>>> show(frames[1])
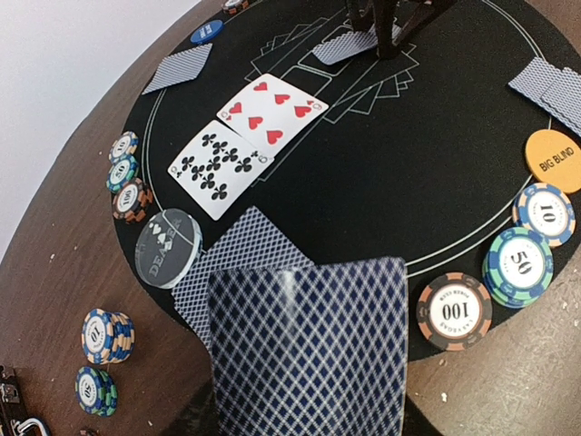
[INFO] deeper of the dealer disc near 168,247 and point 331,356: the dealer disc near 168,247
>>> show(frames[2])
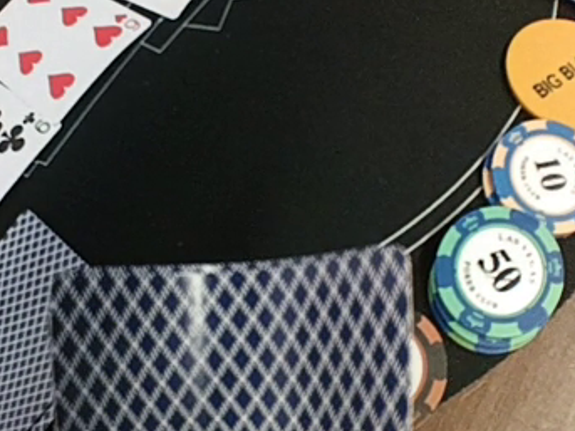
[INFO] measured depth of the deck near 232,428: 6 cm
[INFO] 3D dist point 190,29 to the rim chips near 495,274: 15 cm
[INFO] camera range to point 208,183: 19 cm
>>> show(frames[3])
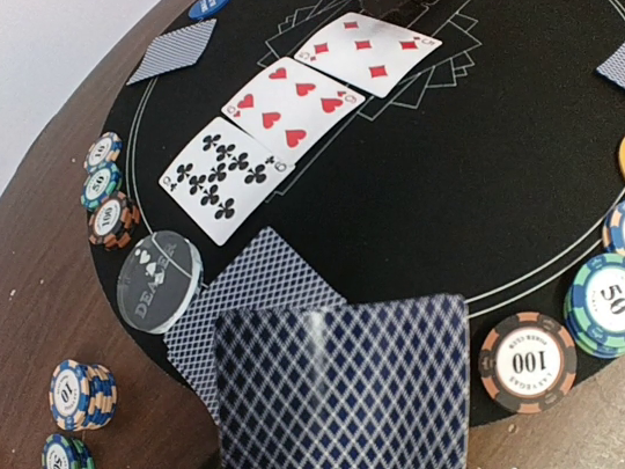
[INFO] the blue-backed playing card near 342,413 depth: 6 cm
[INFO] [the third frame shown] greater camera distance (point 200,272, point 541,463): point 200,272
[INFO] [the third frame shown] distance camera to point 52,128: 38 cm
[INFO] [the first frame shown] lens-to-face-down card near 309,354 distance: 6 cm
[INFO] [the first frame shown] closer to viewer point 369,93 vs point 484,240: point 484,240
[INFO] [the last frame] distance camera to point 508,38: 21 cm
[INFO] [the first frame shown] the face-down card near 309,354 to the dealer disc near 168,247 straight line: 18 cm
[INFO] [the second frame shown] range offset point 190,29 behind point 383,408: 16 cm
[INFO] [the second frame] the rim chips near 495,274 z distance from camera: 16 cm
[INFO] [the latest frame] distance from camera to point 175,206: 24 cm
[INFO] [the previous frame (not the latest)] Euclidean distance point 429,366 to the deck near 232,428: 11 cm
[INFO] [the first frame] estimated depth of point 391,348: 6 cm
